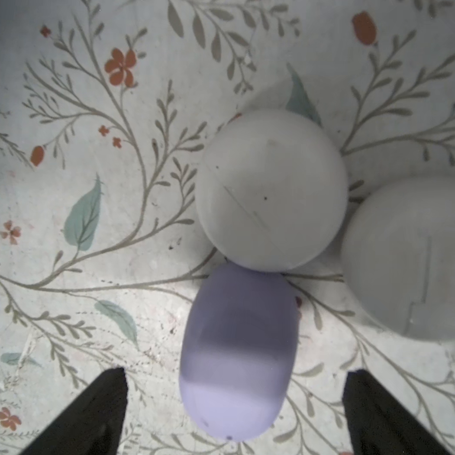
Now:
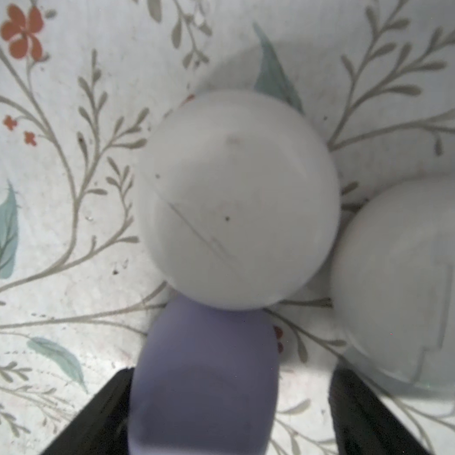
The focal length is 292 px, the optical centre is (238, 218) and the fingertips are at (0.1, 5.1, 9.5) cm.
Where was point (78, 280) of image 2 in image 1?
[141, 253]
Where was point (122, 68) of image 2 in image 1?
[189, 93]
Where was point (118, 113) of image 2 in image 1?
[184, 125]
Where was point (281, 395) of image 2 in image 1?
[299, 358]
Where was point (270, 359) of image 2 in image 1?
[293, 313]
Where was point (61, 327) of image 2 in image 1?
[123, 292]
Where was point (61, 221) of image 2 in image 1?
[133, 205]
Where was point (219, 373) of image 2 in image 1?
[255, 314]
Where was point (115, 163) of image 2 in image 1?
[178, 162]
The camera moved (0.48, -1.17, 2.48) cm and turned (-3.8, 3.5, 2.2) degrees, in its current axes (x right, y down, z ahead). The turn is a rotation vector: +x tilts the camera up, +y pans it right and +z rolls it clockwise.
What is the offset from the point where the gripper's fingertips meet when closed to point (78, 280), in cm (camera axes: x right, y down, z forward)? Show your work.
Same point in image 1: (141, 253)
Lens distortion: small
Without the rotation = (141, 253) rotated by (3.8, -3.5, -2.2) degrees = (123, 238)
Parallax in x = 123 - 78 = 45 px
Pixels from centre = 123 - 238 = -115 px
Depth = (focal length · move right - pixels from centre · move ahead) / parallax = (292 · 0.48 - (-115) · 2.48) / 45 = (140.16 - (-285.2)) / 45 = 425.36 / 45 = 9.5 cm
Right of the camera = (x - centre x) · depth / focal length = (78 - 238) · 9.5 / 292 = -5.2 cm
Down from the camera = (y - centre y) · depth / focal length = (280 - 218) · 9.5 / 292 = 2.0 cm
From the fingertips = (right, down, depth) - fingertips = (-5.2, 2.0, 9.5) - (0.1, 5.1, 9.5) = (-5.3, -3.1, 0.0) cm
Would closing now pinch that exact spot? no
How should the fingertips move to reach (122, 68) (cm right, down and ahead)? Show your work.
Same point in image 1: (189, 93)
Lens distortion: small
Without the rotation = (189, 93) rotated by (3.8, -3.5, -2.2) degrees = (163, 70)
Parallax in x = 163 - 122 = 41 px
Pixels from centre = 163 - 238 = -75 px
Depth = (focal length · move right - pixels from centre · move ahead) / parallax = (292 · 0.48 - (-75) · 2.48) / 41 = (140.16 - (-186)) / 41 = 326.16 / 41 = 8.0 cm
Right of the camera ≈ -3.2 cm
Down from the camera ≈ -3.8 cm
From the fingertips = (right, down, depth) - fingertips = (-3.2, -3.8, 8.0) - (0.1, 5.1, 9.5) = (-3.3, -8.9, -1.5) cm
Would closing now pinch that exact spot? no
